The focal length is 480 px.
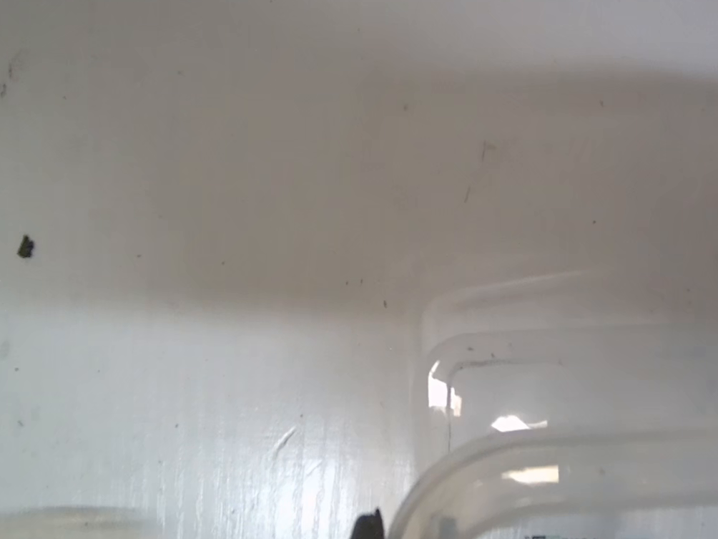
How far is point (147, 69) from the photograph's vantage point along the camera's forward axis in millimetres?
139

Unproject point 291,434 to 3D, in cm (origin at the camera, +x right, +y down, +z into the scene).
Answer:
(-2.0, 4.9, 15.4)

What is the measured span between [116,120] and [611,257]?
157 millimetres

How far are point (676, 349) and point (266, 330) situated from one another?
14.2cm

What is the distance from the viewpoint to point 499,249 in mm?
152

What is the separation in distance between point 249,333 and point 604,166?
0.125 m

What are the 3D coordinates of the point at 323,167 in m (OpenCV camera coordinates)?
(-0.010, -0.028, 0.145)

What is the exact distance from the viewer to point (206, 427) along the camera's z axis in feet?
0.499

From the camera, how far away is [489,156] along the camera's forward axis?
148 millimetres

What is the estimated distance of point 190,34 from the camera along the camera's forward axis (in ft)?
0.456

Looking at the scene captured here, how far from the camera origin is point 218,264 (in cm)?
14.6

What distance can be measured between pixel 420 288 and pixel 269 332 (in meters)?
0.049

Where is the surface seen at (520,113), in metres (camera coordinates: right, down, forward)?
(0.052, -0.046, 0.147)

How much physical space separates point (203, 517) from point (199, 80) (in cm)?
12.4

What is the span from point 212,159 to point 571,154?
11.1 cm

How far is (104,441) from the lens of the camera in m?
0.151

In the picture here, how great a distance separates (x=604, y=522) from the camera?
0.165 metres

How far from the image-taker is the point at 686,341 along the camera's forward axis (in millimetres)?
161
